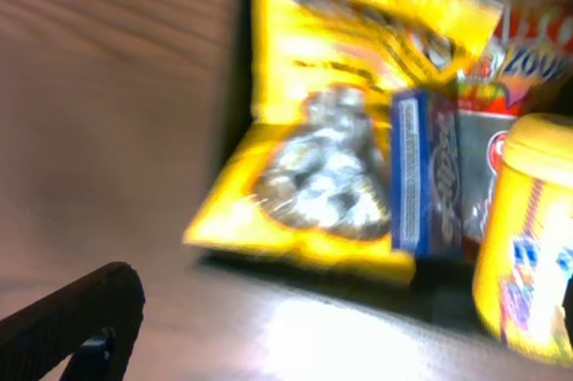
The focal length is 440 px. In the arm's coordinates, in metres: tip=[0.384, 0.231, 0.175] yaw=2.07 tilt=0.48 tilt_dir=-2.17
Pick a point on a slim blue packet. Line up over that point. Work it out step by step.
Slim blue packet: pixel (412, 172)
Where the gripper would land: (407, 213)
Offset right in the image: about 0.002 m
Offset up in the image: about 0.018 m
Image right, in the arm's axes = (cos(yaw), sin(yaw)) = (cos(2.07), sin(2.07)) = (-0.479, 0.878)
Image up, in the arm's axes = (-sin(yaw), cos(yaw)) = (-0.878, -0.479)
Move = offset right * image right + offset up * image up = 0.002 * (-0.479, 0.878) + 0.018 * (-0.878, -0.479) = (-0.017, -0.007) m
Goal = tip + move = (0.384, 0.231) + (-0.017, -0.007) = (0.367, 0.224) m
Distance to move = sqrt((-0.017)^2 + (-0.007)^2) = 0.018 m
Already lined up (within 0.02 m)? 0.018 < 0.02, so yes
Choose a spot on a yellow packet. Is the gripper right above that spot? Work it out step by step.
Yellow packet: pixel (316, 167)
Where the gripper would land: (407, 213)
Offset right in the image: about -0.042 m
Offset up in the image: about 0.021 m
Image right, in the arm's axes = (cos(yaw), sin(yaw)) = (cos(2.07), sin(2.07)) = (-0.479, 0.878)
Image up, in the arm's axes = (-sin(yaw), cos(yaw)) = (-0.878, -0.479)
Move = offset right * image right + offset up * image up = -0.042 * (-0.479, 0.878) + 0.021 * (-0.878, -0.479) = (0.002, -0.047) m
Goal = tip + move = (0.384, 0.231) + (0.002, -0.047) = (0.386, 0.184) m
Distance to move = sqrt(0.002^2 + (-0.047)^2) = 0.047 m
Lined up (within 0.02 m)? 0.047 >= 0.02, so no
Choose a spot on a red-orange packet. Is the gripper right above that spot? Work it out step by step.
Red-orange packet: pixel (515, 46)
Where the gripper would land: (407, 213)
Offset right in the image: about 0.049 m
Offset up in the image: about 0.078 m
Image right, in the arm's axes = (cos(yaw), sin(yaw)) = (cos(2.07), sin(2.07)) = (-0.479, 0.878)
Image up, in the arm's axes = (-sin(yaw), cos(yaw)) = (-0.878, -0.479)
Move = offset right * image right + offset up * image up = 0.049 * (-0.479, 0.878) + 0.078 * (-0.878, -0.479) = (-0.092, 0.006) m
Goal = tip + move = (0.384, 0.231) + (-0.092, 0.006) = (0.292, 0.237) m
Distance to move = sqrt((-0.092)^2 + 0.006^2) = 0.092 m
Lined up (within 0.02 m)? 0.092 >= 0.02, so no
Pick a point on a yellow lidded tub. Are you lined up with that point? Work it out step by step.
Yellow lidded tub: pixel (570, 232)
Where the gripper would land: (407, 213)
Offset right in the image: about 0.065 m
Offset up in the image: about -0.001 m
Image right, in the arm's axes = (cos(yaw), sin(yaw)) = (cos(2.07), sin(2.07)) = (-0.479, 0.878)
Image up, in the arm's axes = (-sin(yaw), cos(yaw)) = (-0.878, -0.479)
Move = offset right * image right + offset up * image up = 0.065 * (-0.479, 0.878) + (-0.001) * (-0.878, -0.479) = (-0.030, 0.058) m
Goal = tip + move = (0.384, 0.231) + (-0.030, 0.058) = (0.354, 0.289) m
Distance to move = sqrt((-0.030)^2 + 0.058^2) = 0.065 m
Lined up (within 0.02 m)? 0.065 >= 0.02, so no
